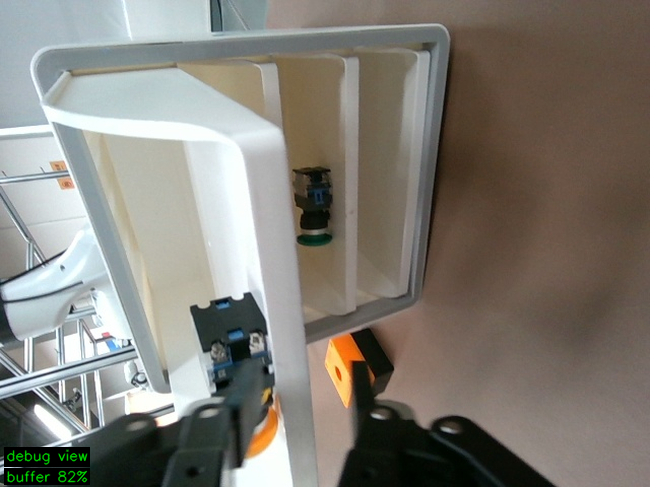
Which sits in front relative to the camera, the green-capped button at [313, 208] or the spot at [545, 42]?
the spot at [545, 42]
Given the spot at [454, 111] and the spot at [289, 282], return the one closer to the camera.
the spot at [289, 282]
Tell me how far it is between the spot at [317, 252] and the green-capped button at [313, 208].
5.4 centimetres
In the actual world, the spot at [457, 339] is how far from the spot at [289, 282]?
30.1 centimetres
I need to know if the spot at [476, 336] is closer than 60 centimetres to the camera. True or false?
true
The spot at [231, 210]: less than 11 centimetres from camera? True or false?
false
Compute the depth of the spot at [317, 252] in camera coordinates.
42.2 centimetres
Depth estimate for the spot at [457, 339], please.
40.2 centimetres
